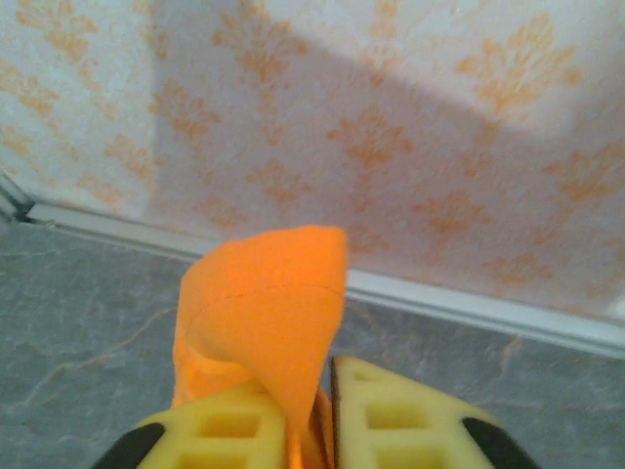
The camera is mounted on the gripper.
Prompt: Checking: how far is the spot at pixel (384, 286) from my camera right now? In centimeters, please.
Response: ~38.3cm

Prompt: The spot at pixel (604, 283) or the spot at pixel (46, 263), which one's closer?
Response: the spot at pixel (604, 283)

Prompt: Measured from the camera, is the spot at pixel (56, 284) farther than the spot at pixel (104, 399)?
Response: yes

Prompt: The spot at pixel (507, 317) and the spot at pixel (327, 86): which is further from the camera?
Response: the spot at pixel (507, 317)

